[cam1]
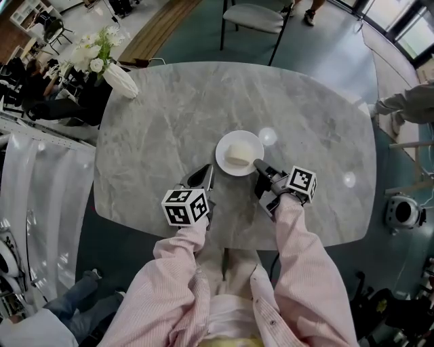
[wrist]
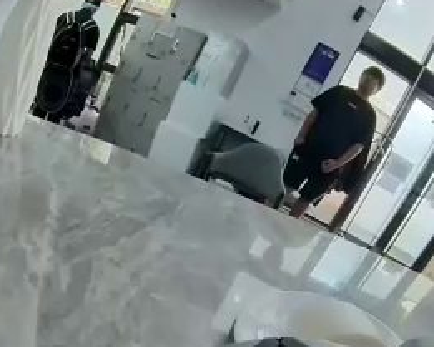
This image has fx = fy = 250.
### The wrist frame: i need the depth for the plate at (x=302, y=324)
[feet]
The camera is separated from the plate at (x=302, y=324) by 0.6 feet.

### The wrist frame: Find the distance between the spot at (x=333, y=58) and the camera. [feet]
The camera is separated from the spot at (x=333, y=58) by 9.0 feet.

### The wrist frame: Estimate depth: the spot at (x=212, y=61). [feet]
The spot at (x=212, y=61) has a depth from the camera of 9.1 feet.

